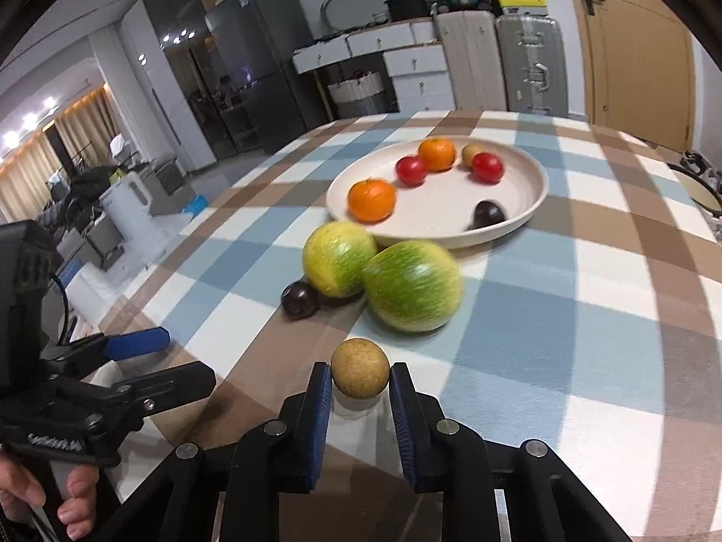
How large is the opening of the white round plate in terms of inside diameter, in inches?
7 in
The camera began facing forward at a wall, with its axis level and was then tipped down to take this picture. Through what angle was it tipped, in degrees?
41 degrees
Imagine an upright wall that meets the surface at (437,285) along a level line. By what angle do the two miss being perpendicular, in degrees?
51 degrees
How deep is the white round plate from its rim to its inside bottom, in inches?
1 in
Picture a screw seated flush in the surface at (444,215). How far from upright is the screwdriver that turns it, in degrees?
0 degrees
